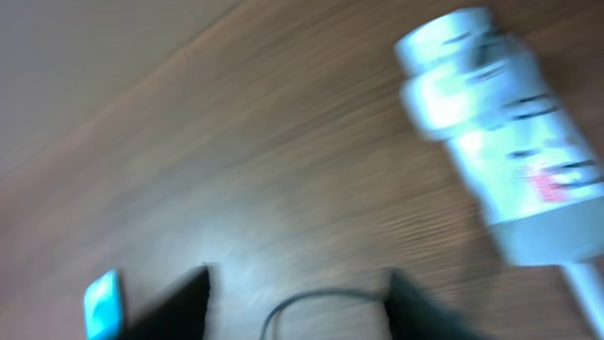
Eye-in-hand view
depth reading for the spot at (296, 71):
34.9 cm
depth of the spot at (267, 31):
38.7 cm
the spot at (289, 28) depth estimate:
37.1 cm
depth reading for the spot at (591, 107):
21.9 cm
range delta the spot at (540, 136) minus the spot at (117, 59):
-23.9 cm
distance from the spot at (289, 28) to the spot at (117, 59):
27.0 cm
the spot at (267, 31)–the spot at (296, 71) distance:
8.2 cm
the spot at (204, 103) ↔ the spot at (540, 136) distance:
35.9 cm
